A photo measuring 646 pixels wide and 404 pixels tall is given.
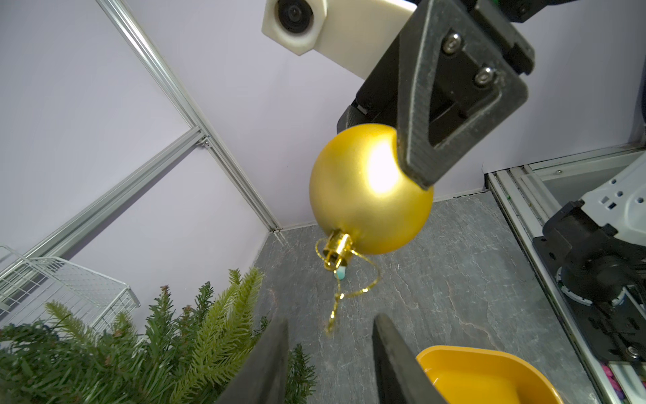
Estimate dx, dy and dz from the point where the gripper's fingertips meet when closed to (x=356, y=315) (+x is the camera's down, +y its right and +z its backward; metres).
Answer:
(0.181, 0.065, -0.387)

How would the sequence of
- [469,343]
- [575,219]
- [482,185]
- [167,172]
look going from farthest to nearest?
[482,185]
[167,172]
[469,343]
[575,219]

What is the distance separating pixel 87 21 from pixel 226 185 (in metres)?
0.452

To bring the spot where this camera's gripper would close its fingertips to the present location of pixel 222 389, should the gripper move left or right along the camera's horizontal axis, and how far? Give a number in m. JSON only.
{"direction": "left", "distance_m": 0.098}

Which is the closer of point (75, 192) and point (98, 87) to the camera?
point (75, 192)

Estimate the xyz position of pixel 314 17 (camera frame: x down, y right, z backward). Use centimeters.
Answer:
(-8.8, -0.6, -11.8)

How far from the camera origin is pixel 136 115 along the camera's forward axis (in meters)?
0.545

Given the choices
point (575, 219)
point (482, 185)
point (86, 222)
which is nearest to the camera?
point (575, 219)

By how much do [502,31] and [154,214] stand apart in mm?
670

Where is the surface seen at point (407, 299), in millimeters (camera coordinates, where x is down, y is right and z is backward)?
(191, 166, -461)

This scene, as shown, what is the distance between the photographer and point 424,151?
0.083 m

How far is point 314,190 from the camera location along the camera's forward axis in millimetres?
99

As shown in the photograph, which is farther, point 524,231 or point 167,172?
point 167,172

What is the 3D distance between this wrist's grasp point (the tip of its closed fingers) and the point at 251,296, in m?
0.139

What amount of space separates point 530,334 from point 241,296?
429 mm

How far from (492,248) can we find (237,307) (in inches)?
19.34

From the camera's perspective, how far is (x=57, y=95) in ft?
1.393

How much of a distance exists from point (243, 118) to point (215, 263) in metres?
0.407

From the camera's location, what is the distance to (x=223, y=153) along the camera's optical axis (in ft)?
2.412

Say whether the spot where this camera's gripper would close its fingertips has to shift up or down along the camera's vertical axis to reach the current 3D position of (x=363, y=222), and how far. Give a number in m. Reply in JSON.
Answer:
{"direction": "up", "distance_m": 0.042}

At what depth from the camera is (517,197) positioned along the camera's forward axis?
52.6 cm

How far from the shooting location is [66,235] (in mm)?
397

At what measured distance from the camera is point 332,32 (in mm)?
127

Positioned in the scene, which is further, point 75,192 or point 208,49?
point 208,49

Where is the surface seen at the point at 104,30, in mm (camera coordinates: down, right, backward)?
(-361, -506, -517)

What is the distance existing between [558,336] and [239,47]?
79.7cm

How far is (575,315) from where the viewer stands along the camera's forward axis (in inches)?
13.06
